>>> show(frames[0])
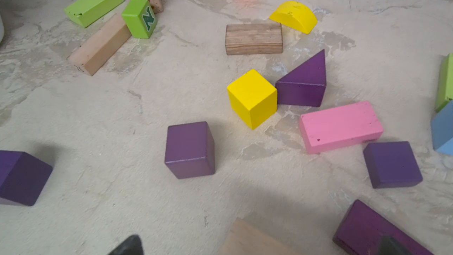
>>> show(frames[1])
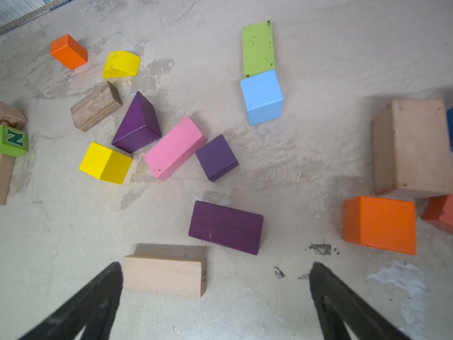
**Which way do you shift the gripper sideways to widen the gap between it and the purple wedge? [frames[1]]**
right

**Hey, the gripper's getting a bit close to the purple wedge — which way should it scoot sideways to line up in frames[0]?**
right

